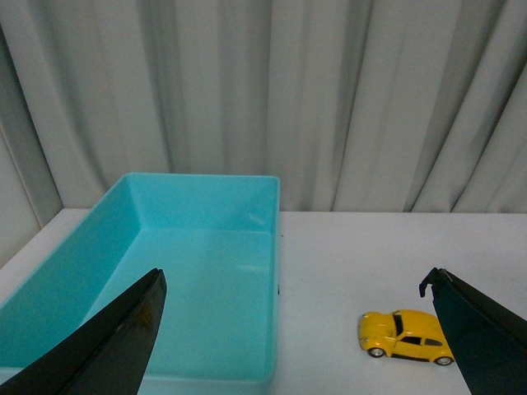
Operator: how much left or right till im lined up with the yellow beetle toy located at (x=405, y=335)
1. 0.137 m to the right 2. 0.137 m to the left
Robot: 1.
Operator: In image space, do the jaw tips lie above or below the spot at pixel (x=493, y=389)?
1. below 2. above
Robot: 2.
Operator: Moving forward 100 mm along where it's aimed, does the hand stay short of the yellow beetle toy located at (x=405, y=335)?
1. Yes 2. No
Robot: 1.
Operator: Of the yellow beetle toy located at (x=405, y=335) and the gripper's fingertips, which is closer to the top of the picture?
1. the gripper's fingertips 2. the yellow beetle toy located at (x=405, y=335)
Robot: 1.
